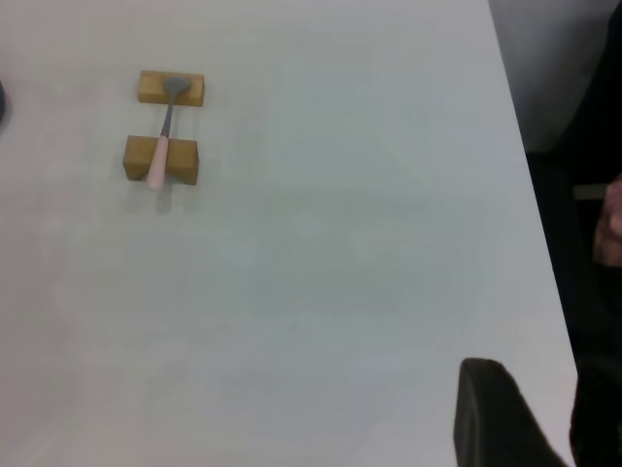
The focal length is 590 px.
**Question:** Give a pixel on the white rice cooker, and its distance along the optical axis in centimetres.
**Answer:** No white rice cooker in view, so I can't say.

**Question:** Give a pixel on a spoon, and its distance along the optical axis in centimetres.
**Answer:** (164, 145), 53.5 cm

